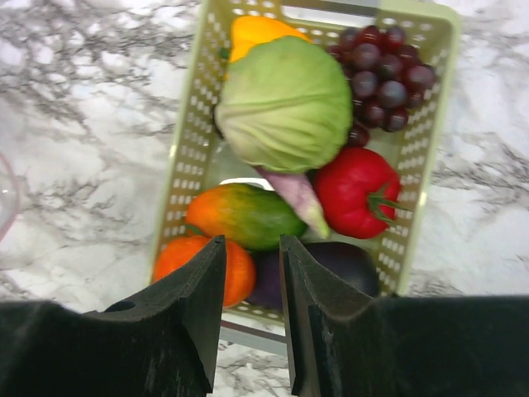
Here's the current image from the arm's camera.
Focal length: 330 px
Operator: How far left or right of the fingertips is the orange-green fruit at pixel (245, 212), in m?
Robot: Left 0.013 m.
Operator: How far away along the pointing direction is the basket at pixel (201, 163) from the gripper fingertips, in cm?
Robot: 16.3 cm.
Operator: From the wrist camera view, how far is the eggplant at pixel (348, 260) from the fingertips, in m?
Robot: 0.148 m.
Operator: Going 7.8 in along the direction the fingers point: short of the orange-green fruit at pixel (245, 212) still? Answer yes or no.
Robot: No.
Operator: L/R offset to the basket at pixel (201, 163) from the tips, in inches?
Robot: Left 2.4 in.
